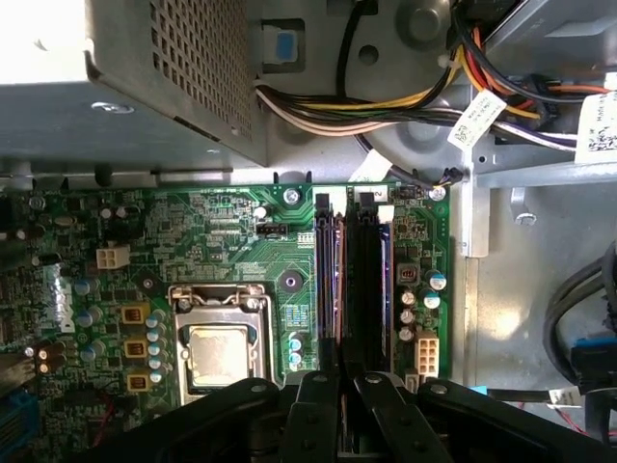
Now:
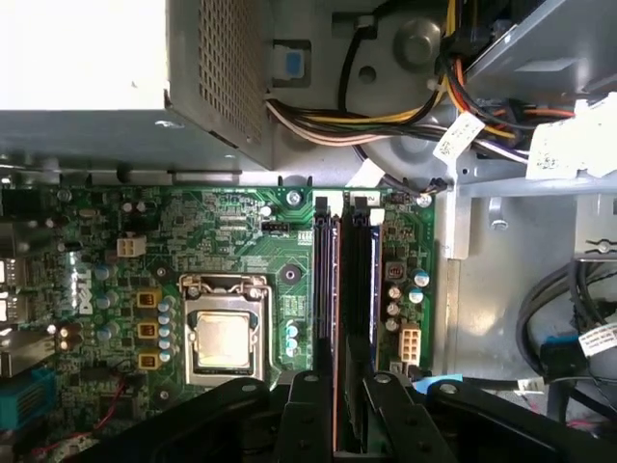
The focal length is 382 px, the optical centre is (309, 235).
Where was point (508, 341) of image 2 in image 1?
[534, 345]
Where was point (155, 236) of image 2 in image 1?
[140, 245]
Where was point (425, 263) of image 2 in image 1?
[441, 264]
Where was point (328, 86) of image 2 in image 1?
[325, 69]
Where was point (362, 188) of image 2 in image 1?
[368, 182]
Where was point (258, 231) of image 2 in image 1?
[253, 235]
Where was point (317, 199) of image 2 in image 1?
[318, 196]
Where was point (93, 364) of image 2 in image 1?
[79, 386]
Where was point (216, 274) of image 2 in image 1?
[209, 284]
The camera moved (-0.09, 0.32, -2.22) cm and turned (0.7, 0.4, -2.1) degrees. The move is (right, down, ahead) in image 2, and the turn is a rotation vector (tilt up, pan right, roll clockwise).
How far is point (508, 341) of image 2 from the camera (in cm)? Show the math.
Match in image 1: (534, 345)
Lens distortion: small
With the camera's turn undone = (534, 345) rotated by (-0.7, -0.4, 2.1) degrees = (527, 358)
Disparity in x = 527 - 508 = 19 px
Pixels from centre = 527 - 309 = 218 px
Depth = (focal length × move right - pixels from centre × move ahead) / disparity = (382 × (-0.09) - 218 × (-2.22)) / 19 = (-34.38 - (-483.96)) / 19 = 449.58 / 19 = 23.7 cm
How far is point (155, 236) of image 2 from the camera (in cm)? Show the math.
Match in image 1: (140, 245)
Lens distortion: small
With the camera's turn undone = (140, 245) rotated by (-0.7, -0.4, 2.1) degrees = (136, 243)
Disparity in x = 136 - 155 = -19 px
Pixels from centre = 136 - 309 = -173 px
Depth = (focal length × move right - pixels from centre × move ahead) / disparity = (382 × (-0.09) - (-173) × (-2.22)) / (-19) = (-34.38 - 384.06) / (-19) = -418.44 / (-19) = 22.0 cm
